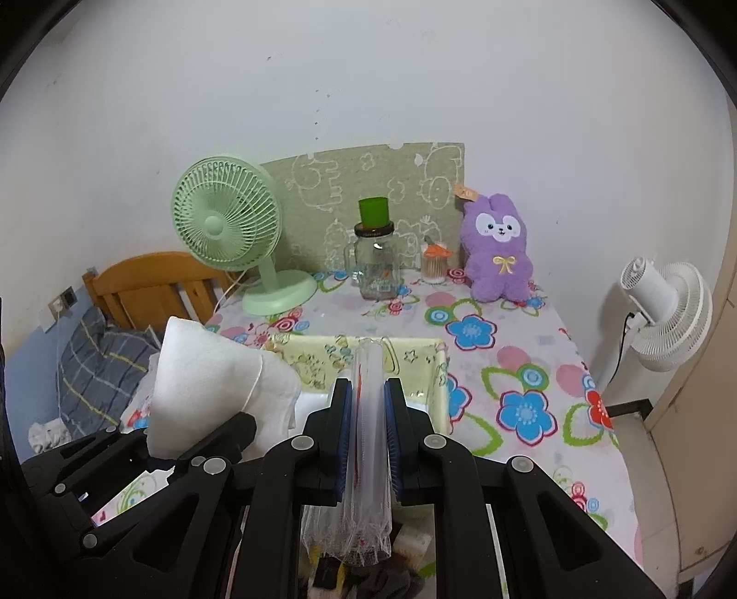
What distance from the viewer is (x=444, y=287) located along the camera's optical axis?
0.549m

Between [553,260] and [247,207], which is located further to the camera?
[553,260]

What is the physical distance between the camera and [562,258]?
557 mm

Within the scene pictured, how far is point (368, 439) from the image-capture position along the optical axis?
98mm

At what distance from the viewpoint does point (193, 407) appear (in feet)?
0.348

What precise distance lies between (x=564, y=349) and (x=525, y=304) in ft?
0.438

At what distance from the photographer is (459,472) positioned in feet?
0.206

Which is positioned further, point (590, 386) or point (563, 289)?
point (563, 289)

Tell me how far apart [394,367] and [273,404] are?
6.62 inches

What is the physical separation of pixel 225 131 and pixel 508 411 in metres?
0.764

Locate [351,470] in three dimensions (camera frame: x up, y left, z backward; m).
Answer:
(-0.055, 0.005, -0.090)

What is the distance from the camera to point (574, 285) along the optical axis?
586 mm

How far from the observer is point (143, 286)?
2.502 feet

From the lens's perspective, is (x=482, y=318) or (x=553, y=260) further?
(x=553, y=260)

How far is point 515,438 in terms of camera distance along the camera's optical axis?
0.265 meters

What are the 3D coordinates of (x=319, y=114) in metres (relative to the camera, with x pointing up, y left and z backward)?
(0.414, 0.095, -0.471)

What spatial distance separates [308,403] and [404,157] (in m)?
0.485
